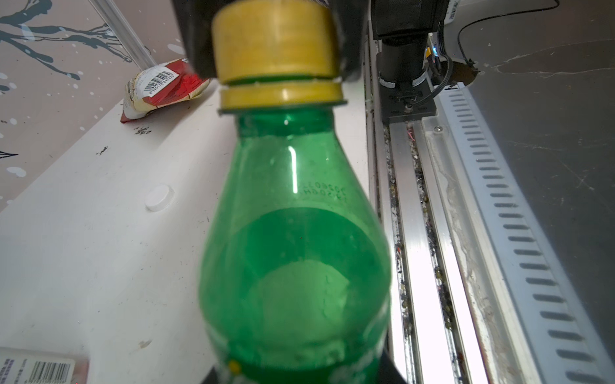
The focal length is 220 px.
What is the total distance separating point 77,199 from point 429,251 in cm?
56.3

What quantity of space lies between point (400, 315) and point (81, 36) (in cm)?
94.5

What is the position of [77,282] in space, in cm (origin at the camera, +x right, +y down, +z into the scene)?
(-29.7, 10.9, 28.2)

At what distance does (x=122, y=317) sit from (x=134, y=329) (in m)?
0.025

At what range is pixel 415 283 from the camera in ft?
0.653

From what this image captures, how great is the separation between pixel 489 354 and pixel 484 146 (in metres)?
0.203

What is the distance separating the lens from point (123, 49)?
686mm

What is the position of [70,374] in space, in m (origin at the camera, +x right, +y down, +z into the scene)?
(-0.212, 0.154, 0.198)

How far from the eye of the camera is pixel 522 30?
1.236 feet

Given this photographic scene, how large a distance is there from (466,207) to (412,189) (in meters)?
0.052

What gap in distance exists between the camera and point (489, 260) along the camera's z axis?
194mm

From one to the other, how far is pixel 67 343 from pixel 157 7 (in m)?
0.765

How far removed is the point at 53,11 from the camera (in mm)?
531

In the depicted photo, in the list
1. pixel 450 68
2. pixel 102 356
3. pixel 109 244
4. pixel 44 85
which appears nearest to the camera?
pixel 102 356

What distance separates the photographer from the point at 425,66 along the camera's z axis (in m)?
0.351

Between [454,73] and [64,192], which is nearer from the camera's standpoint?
[454,73]

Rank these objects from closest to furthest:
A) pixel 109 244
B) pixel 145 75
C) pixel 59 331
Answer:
pixel 59 331 → pixel 109 244 → pixel 145 75

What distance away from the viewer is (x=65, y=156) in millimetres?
512

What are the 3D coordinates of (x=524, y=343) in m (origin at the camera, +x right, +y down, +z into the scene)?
(0.151, 0.099, 0.160)

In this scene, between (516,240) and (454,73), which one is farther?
(454,73)

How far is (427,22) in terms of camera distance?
0.892 ft

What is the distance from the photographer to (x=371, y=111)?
1.154 ft

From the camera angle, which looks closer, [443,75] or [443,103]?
[443,103]
